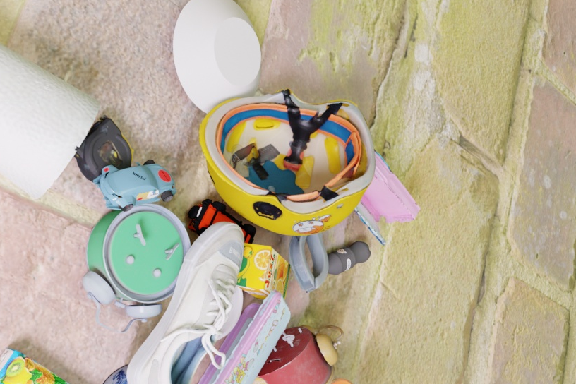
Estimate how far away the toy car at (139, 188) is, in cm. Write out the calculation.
Opposite edges: (100, 191), (172, 177)
Real size ≈ 8.8 cm
Size in the image = √((172 − 100)² + (191 − 177)²) = 73 px
Focal length ≈ 650 px
Distance from the camera = focal length × real size / size in the image = 650 × 8.8 / 73 = 78.4 cm
